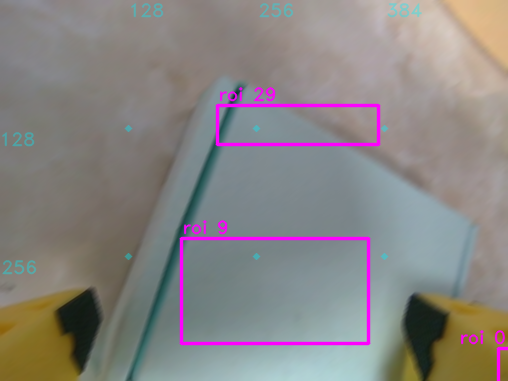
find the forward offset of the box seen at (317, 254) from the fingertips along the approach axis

0.025 m.

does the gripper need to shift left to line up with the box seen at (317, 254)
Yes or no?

no

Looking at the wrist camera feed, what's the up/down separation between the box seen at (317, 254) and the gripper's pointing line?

Jog 0.001 m up.

